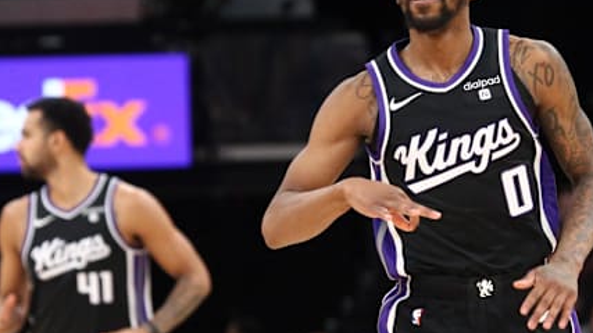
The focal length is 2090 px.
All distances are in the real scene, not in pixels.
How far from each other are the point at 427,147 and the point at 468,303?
0.49 metres

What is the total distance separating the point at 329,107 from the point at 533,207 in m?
0.71

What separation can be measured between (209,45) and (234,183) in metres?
1.19

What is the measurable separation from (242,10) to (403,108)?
11996 mm

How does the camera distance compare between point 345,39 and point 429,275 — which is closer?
point 429,275

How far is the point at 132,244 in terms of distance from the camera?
28.5ft

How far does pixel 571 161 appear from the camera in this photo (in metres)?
6.50

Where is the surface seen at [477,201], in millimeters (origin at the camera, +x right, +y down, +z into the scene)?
(551, 108, 6360)

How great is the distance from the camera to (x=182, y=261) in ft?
29.0

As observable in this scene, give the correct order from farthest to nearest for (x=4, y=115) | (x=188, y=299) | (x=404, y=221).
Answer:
(x=4, y=115)
(x=188, y=299)
(x=404, y=221)

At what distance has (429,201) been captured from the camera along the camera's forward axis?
6367 millimetres

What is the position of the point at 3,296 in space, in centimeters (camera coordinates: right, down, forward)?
(-122, 54, 875)

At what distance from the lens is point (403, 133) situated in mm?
6382

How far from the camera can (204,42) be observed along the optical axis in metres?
17.4

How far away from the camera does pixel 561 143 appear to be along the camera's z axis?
21.2 feet

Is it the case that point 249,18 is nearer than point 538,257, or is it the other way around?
point 538,257

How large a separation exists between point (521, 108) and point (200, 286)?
281 centimetres

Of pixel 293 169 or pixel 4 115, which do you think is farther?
pixel 4 115

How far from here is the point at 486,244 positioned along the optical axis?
6347mm

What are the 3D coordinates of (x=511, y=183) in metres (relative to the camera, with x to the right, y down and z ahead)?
(0.66, 0.05, 6.39)

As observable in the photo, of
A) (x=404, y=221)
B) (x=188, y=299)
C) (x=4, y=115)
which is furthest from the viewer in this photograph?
(x=4, y=115)

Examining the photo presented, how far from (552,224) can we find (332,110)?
2.52ft

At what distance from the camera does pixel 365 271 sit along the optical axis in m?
18.8
